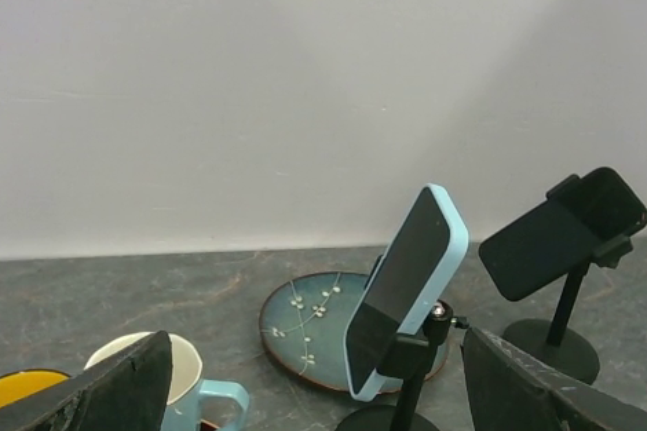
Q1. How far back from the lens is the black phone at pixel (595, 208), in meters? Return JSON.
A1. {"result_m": 0.511}

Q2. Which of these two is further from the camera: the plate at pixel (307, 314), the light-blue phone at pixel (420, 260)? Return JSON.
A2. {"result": "plate"}

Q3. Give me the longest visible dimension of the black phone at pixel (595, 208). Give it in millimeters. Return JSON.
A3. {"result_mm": 149}

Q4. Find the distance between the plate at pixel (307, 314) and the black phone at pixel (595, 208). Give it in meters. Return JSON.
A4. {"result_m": 0.324}

